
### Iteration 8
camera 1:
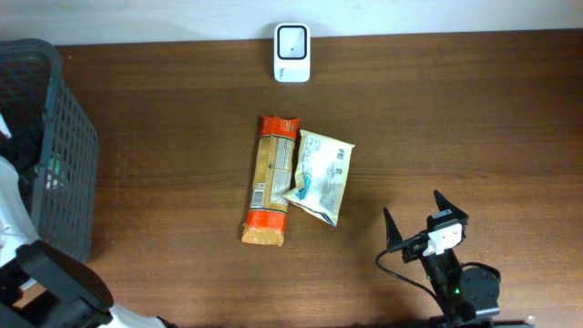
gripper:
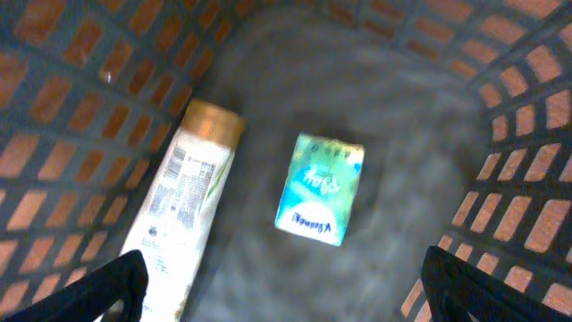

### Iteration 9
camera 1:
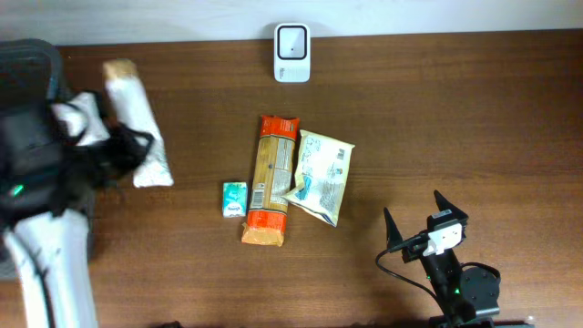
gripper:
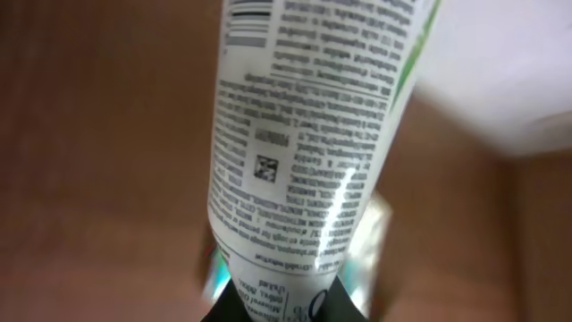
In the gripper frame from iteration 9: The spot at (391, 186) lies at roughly 59.7 centimeters from the camera.
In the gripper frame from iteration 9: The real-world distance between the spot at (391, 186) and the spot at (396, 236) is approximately 10.0 centimeters.
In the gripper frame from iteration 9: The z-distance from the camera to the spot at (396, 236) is 57.8 centimeters.
